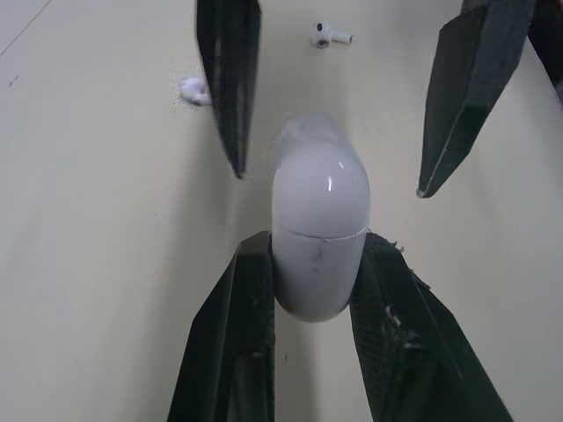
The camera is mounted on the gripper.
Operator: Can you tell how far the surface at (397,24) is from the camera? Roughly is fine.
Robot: about 27 cm
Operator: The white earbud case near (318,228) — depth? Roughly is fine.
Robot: about 7 cm
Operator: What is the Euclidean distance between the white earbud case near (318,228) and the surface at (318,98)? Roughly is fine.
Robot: about 18 cm
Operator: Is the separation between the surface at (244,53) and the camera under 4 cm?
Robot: no
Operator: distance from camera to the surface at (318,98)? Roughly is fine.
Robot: about 22 cm
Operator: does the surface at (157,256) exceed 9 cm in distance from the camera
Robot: yes
